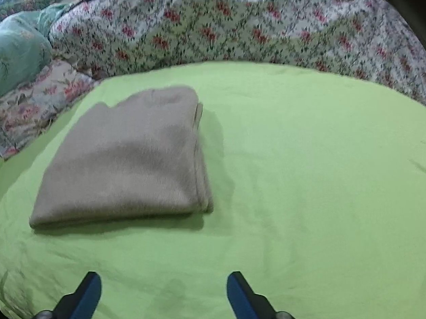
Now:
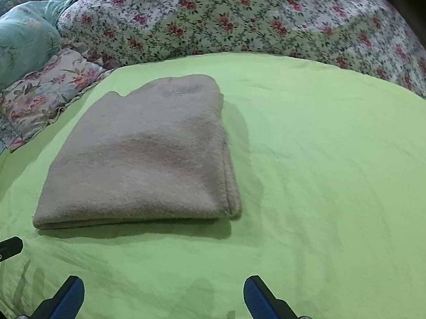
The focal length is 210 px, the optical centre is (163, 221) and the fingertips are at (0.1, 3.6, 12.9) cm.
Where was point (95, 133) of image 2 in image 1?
[85, 141]
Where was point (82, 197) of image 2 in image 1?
[74, 198]
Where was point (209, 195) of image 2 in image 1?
[182, 193]
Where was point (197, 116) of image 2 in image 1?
[174, 124]
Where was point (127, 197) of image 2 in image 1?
[112, 197]
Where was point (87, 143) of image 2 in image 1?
[77, 150]
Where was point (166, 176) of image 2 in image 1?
[147, 178]
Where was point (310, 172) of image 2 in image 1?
[280, 170]
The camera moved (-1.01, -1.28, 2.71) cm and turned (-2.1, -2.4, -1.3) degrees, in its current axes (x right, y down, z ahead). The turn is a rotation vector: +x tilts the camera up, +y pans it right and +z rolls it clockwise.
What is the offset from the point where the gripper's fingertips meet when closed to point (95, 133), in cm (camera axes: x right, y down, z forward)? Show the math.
Match in image 1: (85, 141)
Lens distortion: too large to triangulate
Depth: about 24.0 cm
Right of the camera: about -8.6 cm
Down from the camera: about -11.2 cm
From the fingertips = (right, down, depth) - fingertips = (-8.6, -11.2, 24.0) - (0.1, 3.6, 12.9) = (-8.7, -14.8, 11.1) cm
Is that point where the fingertips would close? no
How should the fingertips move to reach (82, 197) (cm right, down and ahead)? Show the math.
Match in image 1: (74, 198)
Lens distortion: small
Without the rotation = (74, 198) rotated by (2.1, 2.4, 1.3) degrees = (84, 189)
Parallax in y = 189 - 197 = -8 px, too small to triangulate
Depth: about 19.8 cm
Right of the camera: about -8.1 cm
Down from the camera: about -2.4 cm
From the fingertips = (right, down, depth) - fingertips = (-8.1, -2.4, 19.8) - (0.1, 3.6, 12.9) = (-8.2, -6.0, 6.9) cm
Is that point where the fingertips would close? no
